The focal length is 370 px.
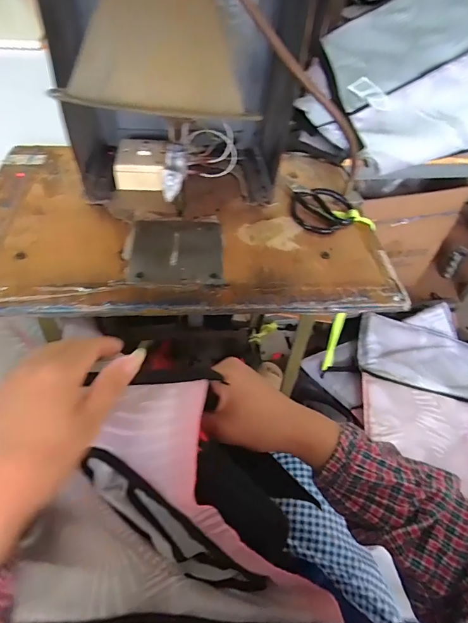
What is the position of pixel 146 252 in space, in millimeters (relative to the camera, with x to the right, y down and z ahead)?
(-122, -83, 514)

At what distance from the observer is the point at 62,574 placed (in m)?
0.382

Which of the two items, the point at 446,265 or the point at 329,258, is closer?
the point at 329,258

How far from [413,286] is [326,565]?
126.3cm

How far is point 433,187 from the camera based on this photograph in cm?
107.6

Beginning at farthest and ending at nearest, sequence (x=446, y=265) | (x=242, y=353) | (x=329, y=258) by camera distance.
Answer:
(x=446, y=265)
(x=242, y=353)
(x=329, y=258)

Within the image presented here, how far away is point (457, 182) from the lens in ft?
3.439

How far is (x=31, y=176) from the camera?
24.10 inches

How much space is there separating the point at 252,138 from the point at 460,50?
479mm

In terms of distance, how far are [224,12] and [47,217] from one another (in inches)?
16.27

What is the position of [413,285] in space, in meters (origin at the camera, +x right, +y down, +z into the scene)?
(0.708, -0.103, 1.447)

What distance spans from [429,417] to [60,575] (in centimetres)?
98.3

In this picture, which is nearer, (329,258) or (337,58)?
(329,258)

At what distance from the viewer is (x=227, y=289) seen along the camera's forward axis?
486 millimetres

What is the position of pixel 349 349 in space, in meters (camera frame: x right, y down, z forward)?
(0.387, 0.126, 1.233)

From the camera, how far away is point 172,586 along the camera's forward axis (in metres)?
0.346

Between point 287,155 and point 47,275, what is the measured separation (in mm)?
518

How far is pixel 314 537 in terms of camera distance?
1.447 feet

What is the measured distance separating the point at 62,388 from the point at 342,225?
485mm

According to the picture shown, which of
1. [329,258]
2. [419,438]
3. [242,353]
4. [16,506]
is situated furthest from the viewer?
[242,353]

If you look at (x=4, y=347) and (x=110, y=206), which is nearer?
(x=110, y=206)

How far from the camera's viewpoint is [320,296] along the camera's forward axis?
1.605 ft

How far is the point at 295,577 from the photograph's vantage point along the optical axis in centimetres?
31.1
